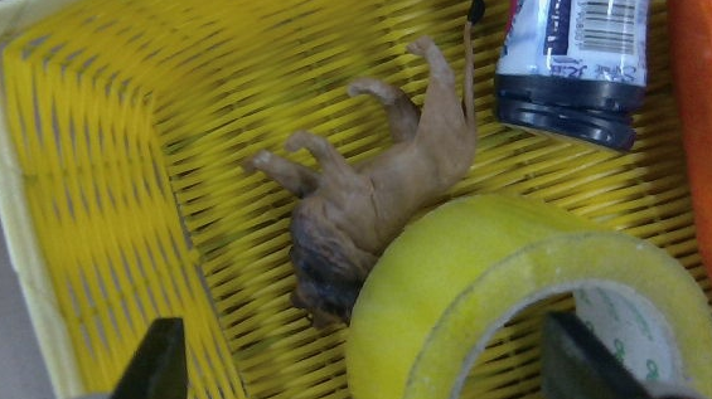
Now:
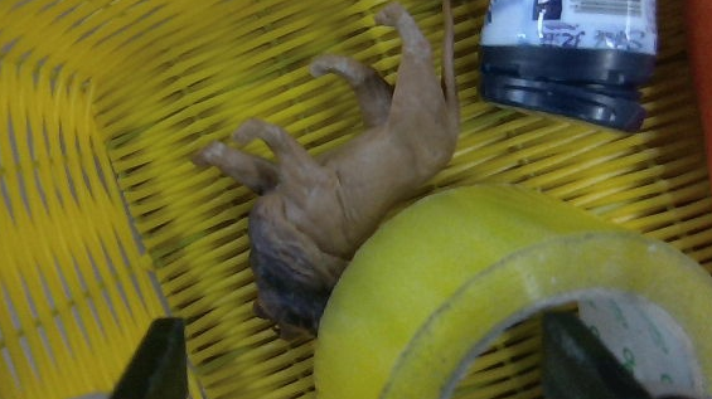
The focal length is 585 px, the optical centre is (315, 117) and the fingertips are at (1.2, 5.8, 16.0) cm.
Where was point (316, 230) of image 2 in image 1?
[353, 229]
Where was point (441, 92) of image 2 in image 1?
[462, 113]
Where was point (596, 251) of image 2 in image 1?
[594, 247]
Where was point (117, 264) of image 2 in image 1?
[170, 257]
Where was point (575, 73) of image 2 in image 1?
[578, 100]
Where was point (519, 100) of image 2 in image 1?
[530, 121]
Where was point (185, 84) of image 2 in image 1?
[235, 100]
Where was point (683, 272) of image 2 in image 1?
[666, 268]
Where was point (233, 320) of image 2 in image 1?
[269, 310]
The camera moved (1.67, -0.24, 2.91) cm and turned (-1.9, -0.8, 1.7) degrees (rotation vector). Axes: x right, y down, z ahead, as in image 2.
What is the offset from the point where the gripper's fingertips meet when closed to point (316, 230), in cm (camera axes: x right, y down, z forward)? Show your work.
In image 1: (353, 229)
Lens distortion: small
With the camera's turn undone = (353, 229) rotated by (1.9, 0.8, -1.7) degrees = (364, 208)
Parallax in x = 364 - 316 = 48 px
Pixels from centre = 364 - 315 = 49 px
Depth = (focal length * move right - pixels from centre * move ahead) / parallax = (585 * 1.67 - 49 * 2.91) / 48 = (976.95 - 142.59) / 48 = 834.36 / 48 = 17.4 cm
Right of the camera = (x - centre x) * depth / focal length = (316 - 315) * 17.4 / 585 = 0.0 cm
Down from the camera = (y - centre y) * depth / focal length = (230 - 117) * 17.4 / 585 = 3.4 cm
From the fingertips = (right, down, depth) - fingertips = (0.0, 3.4, 17.4) - (1.2, 5.8, 16.0) = (-1.2, -2.4, 1.4) cm
Between the fingers? no
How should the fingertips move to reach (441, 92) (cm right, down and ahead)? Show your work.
In image 1: (462, 113)
Lens distortion: small
With the camera's turn undone = (462, 113) rotated by (1.9, 0.8, -1.7) degrees = (470, 89)
Parallax in x = 470 - 441 = 29 px
Pixels from centre = 470 - 315 = 155 px
Depth = (focal length * move right - pixels from centre * move ahead) / parallax = (585 * 1.67 - 155 * 2.91) / 29 = (976.95 - 451.05) / 29 = 525.9 / 29 = 18.1 cm
Right of the camera = (x - centre x) * depth / focal length = (441 - 315) * 18.1 / 585 = 3.9 cm
Down from the camera = (y - centre y) * depth / focal length = (92 - 117) * 18.1 / 585 = -0.8 cm
From the fingertips = (right, down, depth) - fingertips = (3.9, -0.8, 18.1) - (1.2, 5.8, 16.0) = (2.7, -6.6, 2.1) cm
Between the fingers? no
